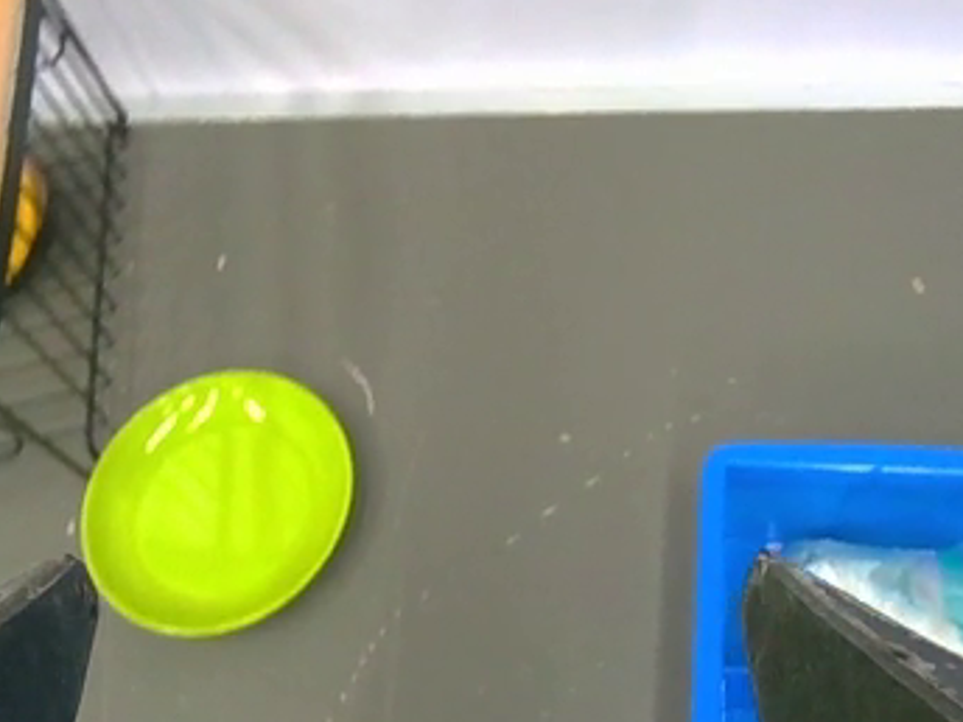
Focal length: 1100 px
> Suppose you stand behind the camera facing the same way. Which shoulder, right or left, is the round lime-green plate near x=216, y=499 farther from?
right
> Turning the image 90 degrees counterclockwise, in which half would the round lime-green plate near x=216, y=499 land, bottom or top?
bottom
